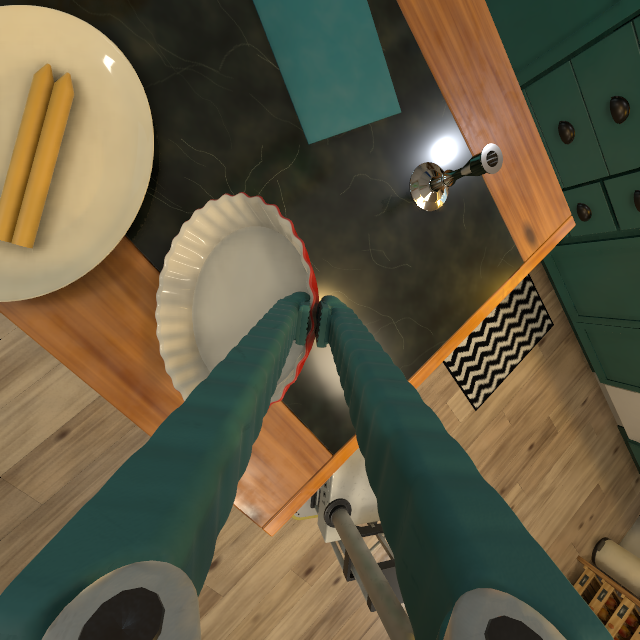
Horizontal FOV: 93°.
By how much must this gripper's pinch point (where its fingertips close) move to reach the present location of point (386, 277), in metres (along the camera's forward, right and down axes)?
(0.264, 0.132, -0.078)

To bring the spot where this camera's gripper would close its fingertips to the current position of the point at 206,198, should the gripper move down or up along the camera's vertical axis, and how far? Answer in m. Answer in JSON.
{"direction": "up", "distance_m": 0.181}

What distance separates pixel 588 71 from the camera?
108.1 centimetres

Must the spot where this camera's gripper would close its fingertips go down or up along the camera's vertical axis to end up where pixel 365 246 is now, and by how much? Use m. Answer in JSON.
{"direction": "up", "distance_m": 0.132}

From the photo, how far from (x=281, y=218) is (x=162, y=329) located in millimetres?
236

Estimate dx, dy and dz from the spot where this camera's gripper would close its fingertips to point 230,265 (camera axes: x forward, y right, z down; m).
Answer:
(0.086, -0.109, -0.069)

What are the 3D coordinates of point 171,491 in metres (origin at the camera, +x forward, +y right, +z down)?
(0.063, -0.031, 0.036)

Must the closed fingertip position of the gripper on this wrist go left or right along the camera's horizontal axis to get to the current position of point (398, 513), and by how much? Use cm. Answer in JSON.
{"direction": "right", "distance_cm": 2.9}

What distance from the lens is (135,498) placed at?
61mm

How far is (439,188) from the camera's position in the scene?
548 millimetres

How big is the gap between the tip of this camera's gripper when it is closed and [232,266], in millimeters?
151

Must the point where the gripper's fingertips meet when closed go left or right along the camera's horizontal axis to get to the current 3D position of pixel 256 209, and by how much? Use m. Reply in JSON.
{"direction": "left", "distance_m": 0.063}

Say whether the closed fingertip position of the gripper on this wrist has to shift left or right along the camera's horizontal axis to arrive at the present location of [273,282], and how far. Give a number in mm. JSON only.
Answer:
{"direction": "left", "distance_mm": 48}

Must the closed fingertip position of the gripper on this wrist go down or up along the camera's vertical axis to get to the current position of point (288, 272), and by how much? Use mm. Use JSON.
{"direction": "up", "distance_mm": 52}

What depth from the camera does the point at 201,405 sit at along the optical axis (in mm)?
97

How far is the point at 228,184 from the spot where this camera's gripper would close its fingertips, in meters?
0.290

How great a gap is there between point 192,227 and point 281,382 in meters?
0.225

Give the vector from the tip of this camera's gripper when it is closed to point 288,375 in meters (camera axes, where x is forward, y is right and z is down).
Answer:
(0.004, -0.026, 0.058)

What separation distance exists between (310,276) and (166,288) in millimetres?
238

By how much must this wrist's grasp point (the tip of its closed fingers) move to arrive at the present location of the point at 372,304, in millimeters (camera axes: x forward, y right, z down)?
(260, 105, -27)
